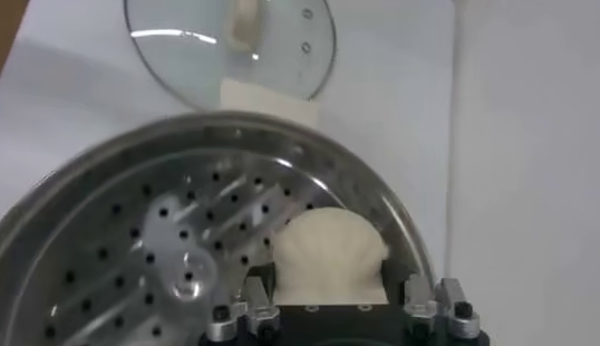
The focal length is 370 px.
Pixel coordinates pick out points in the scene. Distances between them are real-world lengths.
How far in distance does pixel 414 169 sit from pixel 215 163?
1.098 ft

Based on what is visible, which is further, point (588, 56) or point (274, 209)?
point (588, 56)

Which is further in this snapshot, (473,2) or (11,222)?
(473,2)

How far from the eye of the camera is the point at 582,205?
387 mm

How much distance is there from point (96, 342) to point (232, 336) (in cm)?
16.2

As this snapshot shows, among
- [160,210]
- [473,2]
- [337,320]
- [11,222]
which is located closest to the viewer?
[337,320]

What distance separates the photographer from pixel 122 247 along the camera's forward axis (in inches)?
10.60

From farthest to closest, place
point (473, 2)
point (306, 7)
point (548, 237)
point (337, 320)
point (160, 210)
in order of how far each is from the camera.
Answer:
1. point (473, 2)
2. point (306, 7)
3. point (548, 237)
4. point (160, 210)
5. point (337, 320)

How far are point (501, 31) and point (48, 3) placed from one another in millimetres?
609

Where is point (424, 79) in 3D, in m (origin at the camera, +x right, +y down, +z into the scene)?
(0.198, -0.147, 0.583)

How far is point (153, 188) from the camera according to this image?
0.28 metres

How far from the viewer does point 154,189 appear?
28.5 cm

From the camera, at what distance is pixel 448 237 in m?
0.53

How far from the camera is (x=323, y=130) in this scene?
1.669 feet

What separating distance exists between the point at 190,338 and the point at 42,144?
0.28 meters

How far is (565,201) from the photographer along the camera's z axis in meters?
0.41

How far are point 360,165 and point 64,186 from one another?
18.6 cm

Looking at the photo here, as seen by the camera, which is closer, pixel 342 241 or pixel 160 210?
pixel 342 241

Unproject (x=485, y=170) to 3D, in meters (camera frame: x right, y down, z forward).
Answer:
(0.267, -0.004, 0.520)

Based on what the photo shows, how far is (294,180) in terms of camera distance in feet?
1.00

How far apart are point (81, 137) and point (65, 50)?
104 mm

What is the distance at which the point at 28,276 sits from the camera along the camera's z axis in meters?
0.24

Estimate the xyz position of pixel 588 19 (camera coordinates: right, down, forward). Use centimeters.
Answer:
(35.0, -18.6, 43.8)
